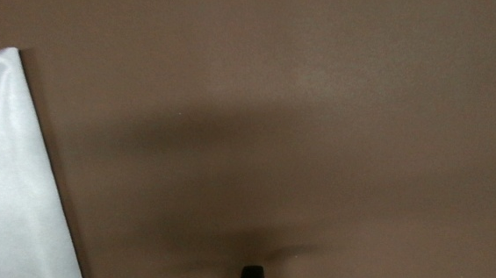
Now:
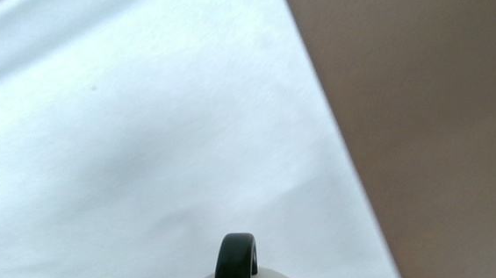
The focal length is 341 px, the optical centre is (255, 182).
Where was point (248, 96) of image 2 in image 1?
[16, 223]
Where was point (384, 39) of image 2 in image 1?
[140, 212]
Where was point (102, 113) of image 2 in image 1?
out of view
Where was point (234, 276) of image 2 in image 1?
moved
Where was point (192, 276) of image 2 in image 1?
out of view
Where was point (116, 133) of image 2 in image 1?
out of view
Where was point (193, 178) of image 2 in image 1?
out of view
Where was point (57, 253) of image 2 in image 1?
out of view
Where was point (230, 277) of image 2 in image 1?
moved
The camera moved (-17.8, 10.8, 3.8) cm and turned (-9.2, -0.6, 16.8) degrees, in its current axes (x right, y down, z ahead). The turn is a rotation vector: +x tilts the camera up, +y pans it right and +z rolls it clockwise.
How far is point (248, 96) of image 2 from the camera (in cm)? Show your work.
Match in image 1: (16, 223)
Lens distortion: small
Corrected for the turn = (16, 223) rotated by (9.2, 0.6, -16.8) degrees = (40, 234)
Shift in x = 40 − 248 = -208 px
Pixels from centre = 40 − 255 = -215 px
Depth = (focal length × move right − pixels from centre × move ahead) ÷ shift = (341 × (-17.8) − (-215) × 3.8) ÷ (-208) = (-6069.8 − (-817)) ÷ (-208) = -5252.8 ÷ (-208) = 25.3 cm
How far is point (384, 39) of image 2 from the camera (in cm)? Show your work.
Match in image 1: (140, 212)
Lens distortion: small
Corrected for the turn = (140, 212) rotated by (9.2, 0.6, -16.8) degrees = (150, 189)
Shift in x = 150 − 384 = -234 px
Pixels from centre = 150 − 255 = -105 px
Depth = (focal length × move right − pixels from centre × move ahead) ÷ shift = (341 × (-17.8) − (-105) × 3.8) ÷ (-234) = (-6069.8 − (-399)) ÷ (-234) = -5670.8 ÷ (-234) = 24.2 cm
